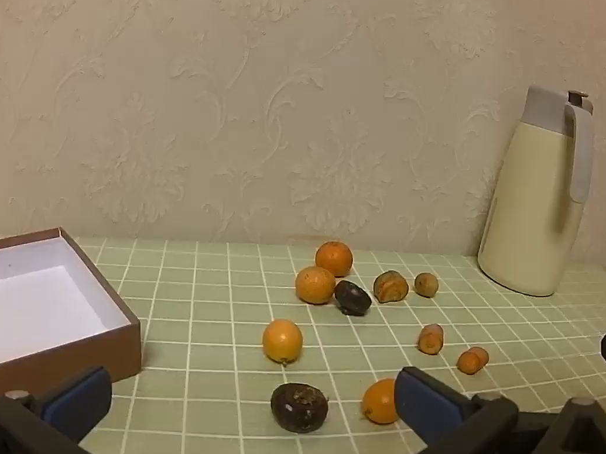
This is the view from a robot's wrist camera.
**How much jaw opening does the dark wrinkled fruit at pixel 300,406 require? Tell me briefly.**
Maybe 4 cm.

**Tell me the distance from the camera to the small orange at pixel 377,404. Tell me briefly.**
28 cm.

